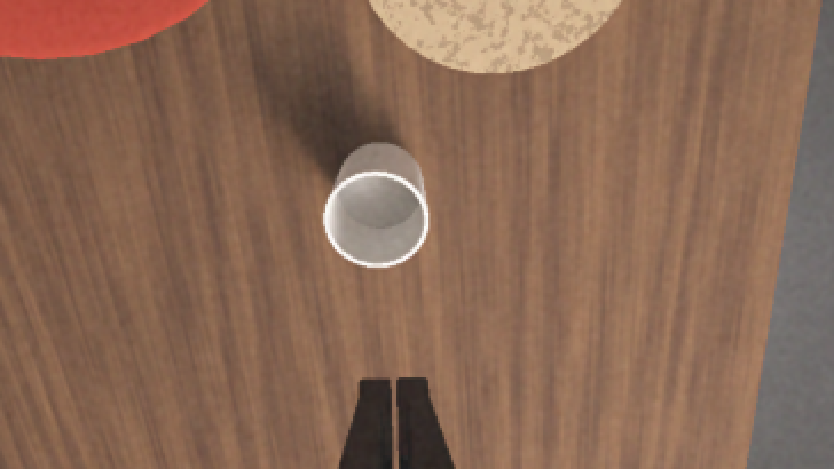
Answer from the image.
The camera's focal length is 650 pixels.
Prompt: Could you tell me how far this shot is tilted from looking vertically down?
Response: Approx. 25 deg

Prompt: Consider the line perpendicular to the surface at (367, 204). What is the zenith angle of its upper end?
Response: Approx. 0 deg

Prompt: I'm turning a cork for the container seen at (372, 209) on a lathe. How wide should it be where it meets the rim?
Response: Approx. 3 centimeters

